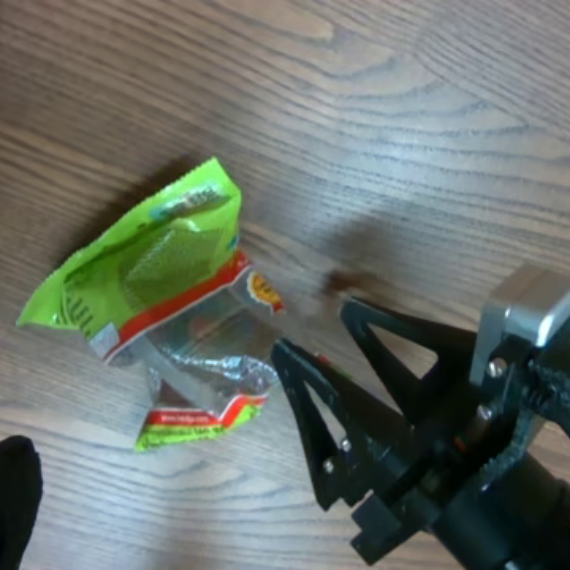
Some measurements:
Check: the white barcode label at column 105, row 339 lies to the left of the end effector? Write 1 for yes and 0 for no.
1
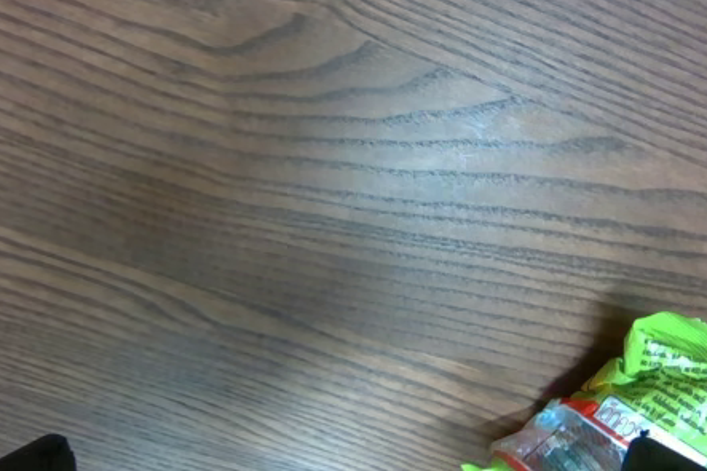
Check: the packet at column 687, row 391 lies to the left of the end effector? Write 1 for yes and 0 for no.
0
